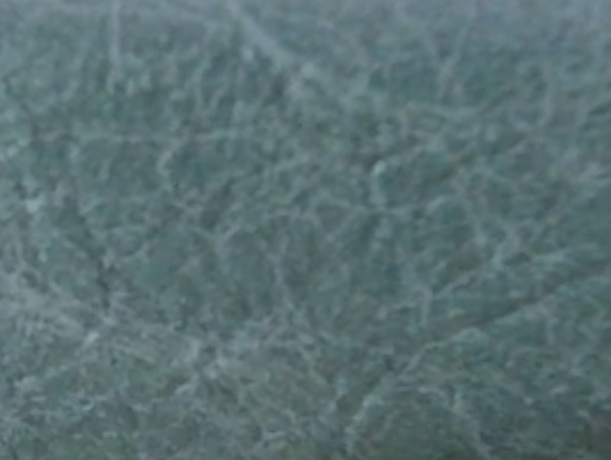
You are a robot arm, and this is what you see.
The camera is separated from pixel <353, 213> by 6 centimetres.
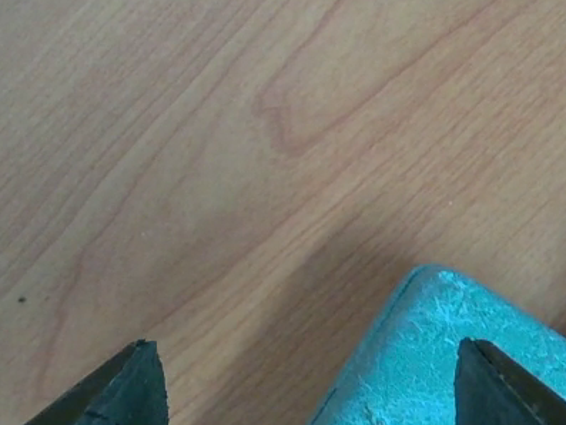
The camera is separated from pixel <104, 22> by 18 centimetres.
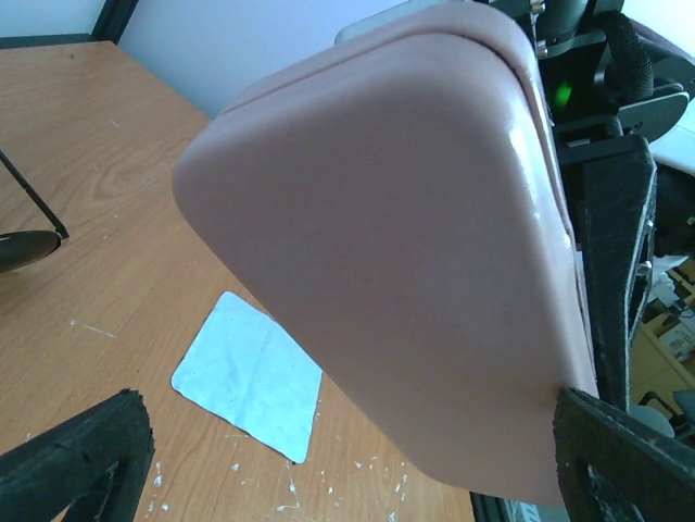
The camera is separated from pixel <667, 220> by 40 centimetres.
